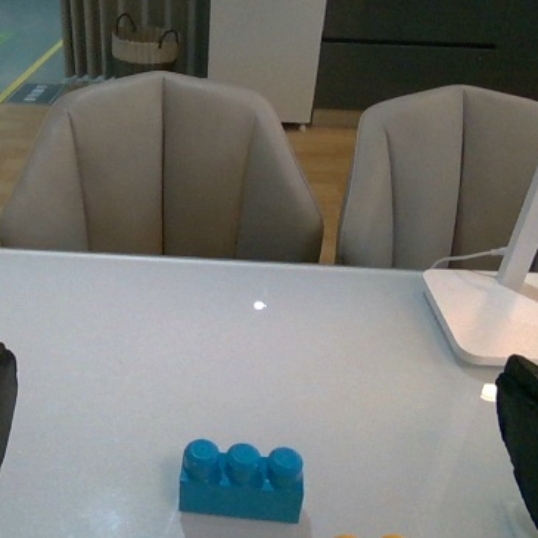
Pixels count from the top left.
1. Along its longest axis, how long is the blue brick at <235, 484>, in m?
~0.092 metres
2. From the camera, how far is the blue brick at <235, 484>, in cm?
~44.4 centimetres
